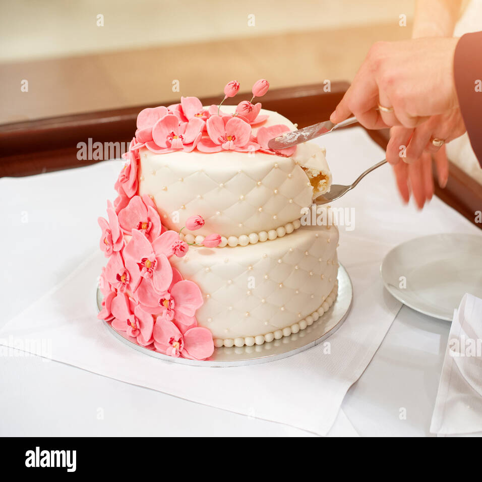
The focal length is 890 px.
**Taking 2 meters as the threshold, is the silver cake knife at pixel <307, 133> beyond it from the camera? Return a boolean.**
False

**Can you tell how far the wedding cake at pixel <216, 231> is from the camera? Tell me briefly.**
Roughly 0.963 meters.

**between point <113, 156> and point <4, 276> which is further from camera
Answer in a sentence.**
The farther one is point <113, 156>.

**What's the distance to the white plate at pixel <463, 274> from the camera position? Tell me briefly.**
Depth: 1.143 meters.

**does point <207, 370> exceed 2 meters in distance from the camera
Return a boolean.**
False

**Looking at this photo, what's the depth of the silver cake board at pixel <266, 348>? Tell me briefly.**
Somewhere near 1.003 meters.

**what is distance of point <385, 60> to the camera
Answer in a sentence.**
That's 0.919 meters.

